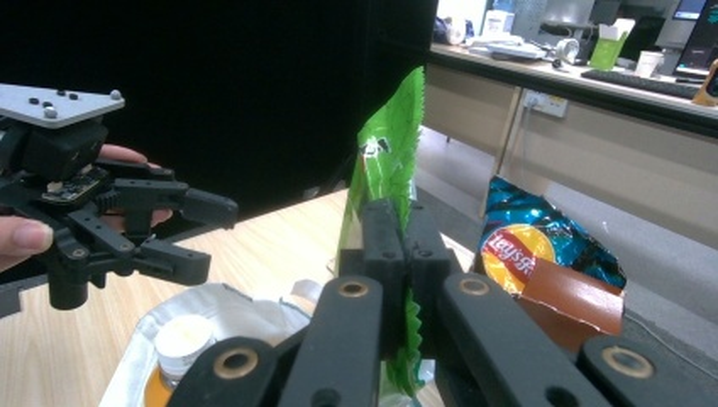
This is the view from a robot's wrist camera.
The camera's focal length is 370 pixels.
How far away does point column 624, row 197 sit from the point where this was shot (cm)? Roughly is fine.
135 cm.
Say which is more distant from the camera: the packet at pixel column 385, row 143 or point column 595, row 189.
Point column 595, row 189 is farther.
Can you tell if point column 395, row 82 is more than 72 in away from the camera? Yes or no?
No.
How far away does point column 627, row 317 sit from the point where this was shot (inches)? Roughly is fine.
Somewhere near 53 in.
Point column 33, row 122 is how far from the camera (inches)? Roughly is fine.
Approximately 8 in.
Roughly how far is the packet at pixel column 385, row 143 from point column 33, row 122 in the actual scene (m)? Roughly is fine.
I get 0.20 m.
